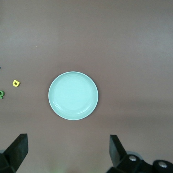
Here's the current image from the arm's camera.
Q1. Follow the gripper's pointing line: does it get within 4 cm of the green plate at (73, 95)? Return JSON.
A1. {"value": true}

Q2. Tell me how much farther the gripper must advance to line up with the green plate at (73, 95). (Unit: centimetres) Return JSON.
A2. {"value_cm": 41.0}

